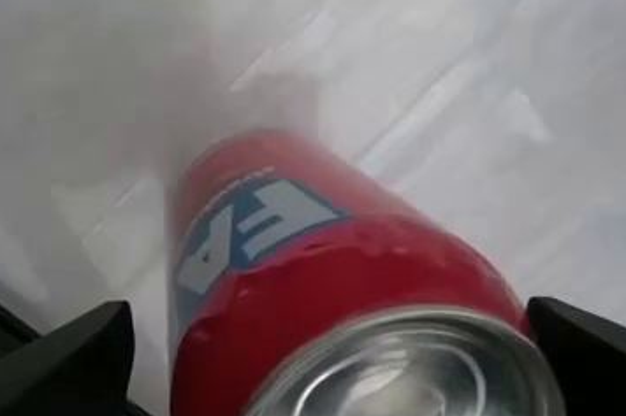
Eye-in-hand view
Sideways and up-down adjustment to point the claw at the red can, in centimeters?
1.4 centimetres to the left and 1.0 centimetres up
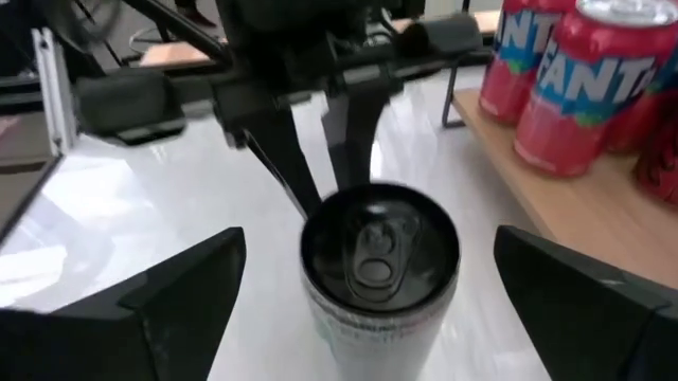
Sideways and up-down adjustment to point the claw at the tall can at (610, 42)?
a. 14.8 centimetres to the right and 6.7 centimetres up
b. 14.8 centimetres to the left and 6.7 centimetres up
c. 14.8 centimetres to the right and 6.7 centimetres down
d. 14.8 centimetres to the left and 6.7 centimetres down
a.
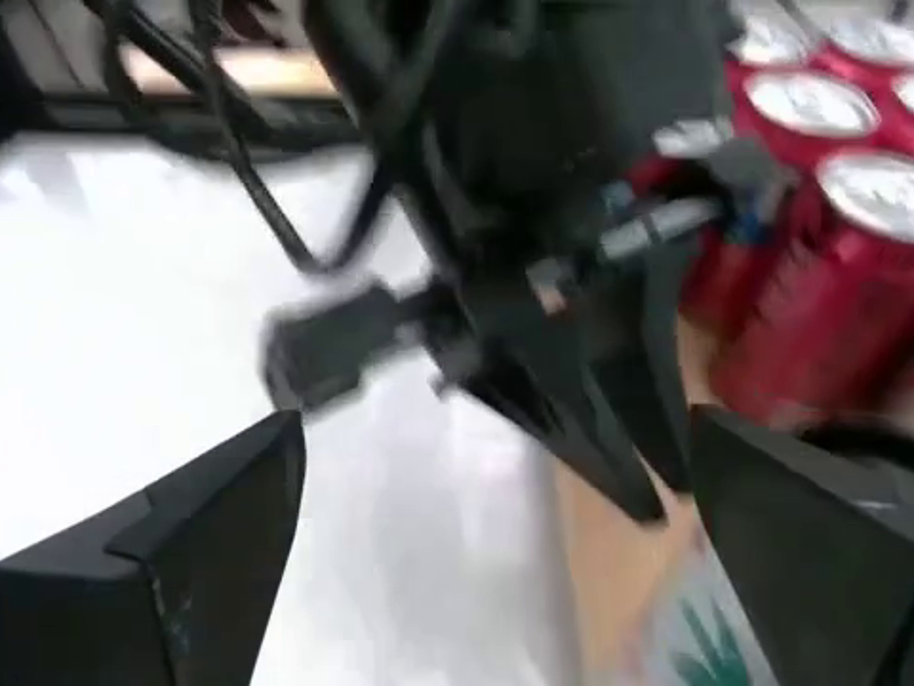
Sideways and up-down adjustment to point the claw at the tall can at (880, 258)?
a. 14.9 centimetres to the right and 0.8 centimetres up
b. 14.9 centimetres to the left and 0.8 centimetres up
a.
